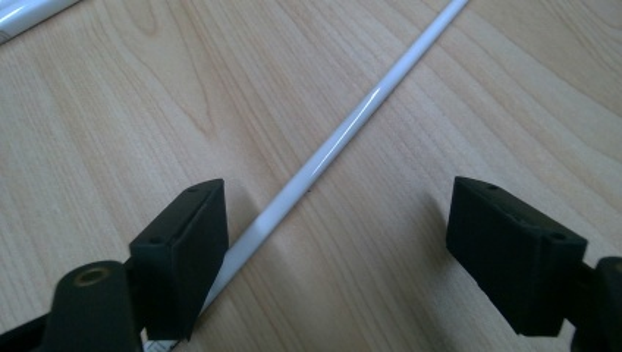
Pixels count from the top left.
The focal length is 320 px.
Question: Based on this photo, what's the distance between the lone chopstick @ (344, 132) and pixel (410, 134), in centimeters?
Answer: ~2.3 cm

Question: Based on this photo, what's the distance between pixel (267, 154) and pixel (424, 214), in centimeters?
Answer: ~5.6 cm

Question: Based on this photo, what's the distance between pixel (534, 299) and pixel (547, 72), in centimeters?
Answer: ~9.5 cm

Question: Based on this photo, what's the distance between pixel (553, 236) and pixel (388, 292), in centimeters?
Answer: ~5.1 cm

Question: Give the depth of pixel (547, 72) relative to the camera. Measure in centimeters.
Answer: ~11.8 cm

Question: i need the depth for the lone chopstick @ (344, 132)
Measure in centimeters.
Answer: ~11.2 cm

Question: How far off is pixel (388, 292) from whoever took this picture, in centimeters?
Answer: ~9.9 cm

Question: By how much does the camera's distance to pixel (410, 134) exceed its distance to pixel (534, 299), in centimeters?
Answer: ~5.0 cm

